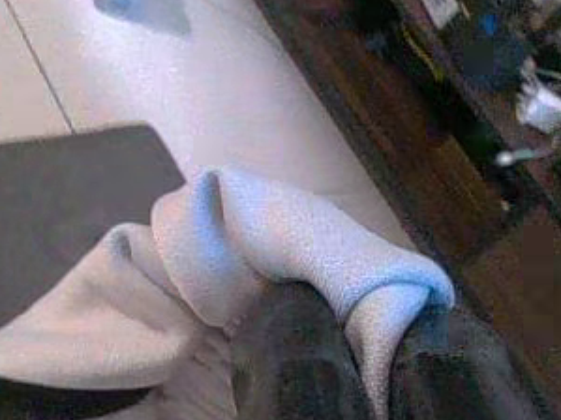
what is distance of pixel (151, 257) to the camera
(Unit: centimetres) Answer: 11.9 cm.
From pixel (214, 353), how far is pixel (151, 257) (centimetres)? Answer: 1.9 cm.
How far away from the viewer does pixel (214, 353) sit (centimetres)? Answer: 12.2 cm.
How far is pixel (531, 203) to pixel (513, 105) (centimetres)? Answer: 16.0 cm.
